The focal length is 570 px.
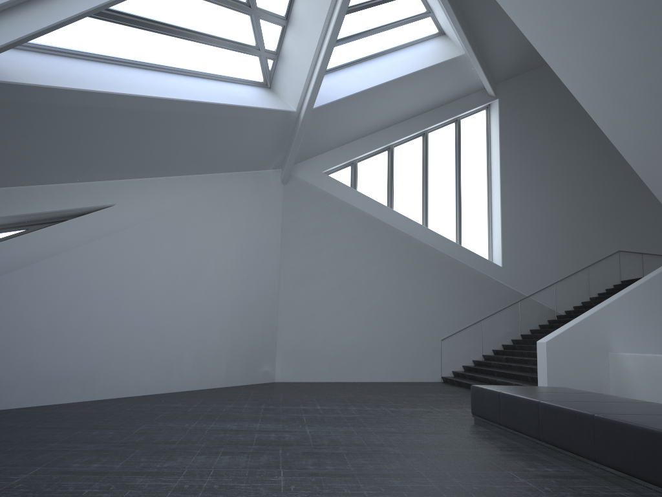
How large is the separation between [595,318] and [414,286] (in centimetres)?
656

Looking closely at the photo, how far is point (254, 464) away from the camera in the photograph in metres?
5.49

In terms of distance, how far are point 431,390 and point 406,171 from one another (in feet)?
24.7

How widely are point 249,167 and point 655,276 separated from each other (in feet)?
33.0

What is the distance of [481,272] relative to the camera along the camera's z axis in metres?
18.6

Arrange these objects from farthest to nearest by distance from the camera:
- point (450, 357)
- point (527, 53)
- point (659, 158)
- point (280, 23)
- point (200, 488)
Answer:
1. point (527, 53)
2. point (450, 357)
3. point (280, 23)
4. point (659, 158)
5. point (200, 488)

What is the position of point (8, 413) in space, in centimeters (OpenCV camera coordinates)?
(-474, 241, 841)

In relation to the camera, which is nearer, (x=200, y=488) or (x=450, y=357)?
(x=200, y=488)

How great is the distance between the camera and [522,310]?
19.0 meters

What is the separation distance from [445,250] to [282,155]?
20.0 feet

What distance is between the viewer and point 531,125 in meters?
20.2

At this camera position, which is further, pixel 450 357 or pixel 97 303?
pixel 450 357

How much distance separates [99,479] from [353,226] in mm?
12939

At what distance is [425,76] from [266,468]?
14.1 metres

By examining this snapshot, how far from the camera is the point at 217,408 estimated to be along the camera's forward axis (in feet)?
31.5

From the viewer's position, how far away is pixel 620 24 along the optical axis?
961 centimetres

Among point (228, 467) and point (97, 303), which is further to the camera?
point (97, 303)

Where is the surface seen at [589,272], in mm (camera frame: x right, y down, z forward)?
(9151, 834, 20264)

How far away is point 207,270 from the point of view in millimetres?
13293

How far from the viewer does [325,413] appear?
30.6 ft

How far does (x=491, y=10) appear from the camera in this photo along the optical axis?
53.5 feet

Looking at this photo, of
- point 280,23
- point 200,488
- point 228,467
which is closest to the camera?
point 200,488

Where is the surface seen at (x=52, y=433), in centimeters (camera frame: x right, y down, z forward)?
(-333, 221, 686)
